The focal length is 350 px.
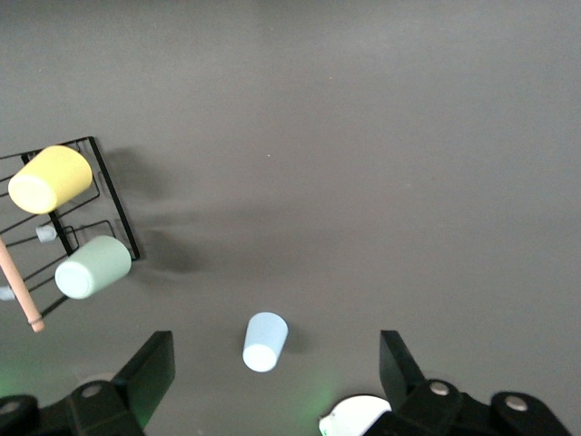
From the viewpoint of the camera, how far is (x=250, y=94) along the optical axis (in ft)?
1.741

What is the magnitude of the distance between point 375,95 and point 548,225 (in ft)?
1.142

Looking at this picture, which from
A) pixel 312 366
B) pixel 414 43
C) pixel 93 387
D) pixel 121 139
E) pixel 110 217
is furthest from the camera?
pixel 312 366

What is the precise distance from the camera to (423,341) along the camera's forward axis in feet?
2.132

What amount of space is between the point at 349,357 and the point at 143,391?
2.012 feet

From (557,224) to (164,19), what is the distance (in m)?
0.680

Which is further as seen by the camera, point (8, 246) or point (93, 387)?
point (8, 246)

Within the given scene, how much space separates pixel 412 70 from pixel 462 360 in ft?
1.720

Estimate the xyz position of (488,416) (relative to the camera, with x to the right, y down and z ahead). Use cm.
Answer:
(5.5, 5.6, 9.8)

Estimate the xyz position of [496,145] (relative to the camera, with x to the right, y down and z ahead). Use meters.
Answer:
(0.305, -0.110, 0.522)

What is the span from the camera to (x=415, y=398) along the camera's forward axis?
102mm

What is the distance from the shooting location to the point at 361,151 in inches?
21.42

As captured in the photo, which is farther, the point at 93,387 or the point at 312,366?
the point at 312,366

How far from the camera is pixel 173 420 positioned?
2.558 feet

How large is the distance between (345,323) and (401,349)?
545 mm

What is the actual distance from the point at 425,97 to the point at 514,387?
0.572 meters

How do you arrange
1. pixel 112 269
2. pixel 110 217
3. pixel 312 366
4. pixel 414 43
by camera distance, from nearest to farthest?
pixel 414 43 → pixel 112 269 → pixel 110 217 → pixel 312 366

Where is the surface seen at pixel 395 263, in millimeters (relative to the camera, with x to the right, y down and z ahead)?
(176, 76, 603)

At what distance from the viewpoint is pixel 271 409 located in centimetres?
74.2

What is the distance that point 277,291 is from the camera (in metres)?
0.642

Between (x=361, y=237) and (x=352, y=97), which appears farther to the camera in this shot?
(x=361, y=237)

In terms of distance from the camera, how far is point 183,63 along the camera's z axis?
1.719ft

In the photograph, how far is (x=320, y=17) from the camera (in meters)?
0.487
